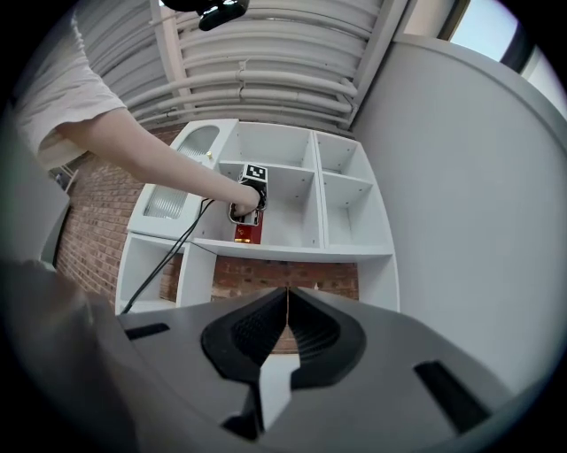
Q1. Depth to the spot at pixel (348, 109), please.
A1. Around 89.1 cm.

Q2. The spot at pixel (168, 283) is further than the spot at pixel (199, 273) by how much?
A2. Around 13.7 cm.

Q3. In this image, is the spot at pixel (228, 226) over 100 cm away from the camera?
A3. No.

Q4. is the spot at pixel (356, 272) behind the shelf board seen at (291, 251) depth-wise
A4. Yes.

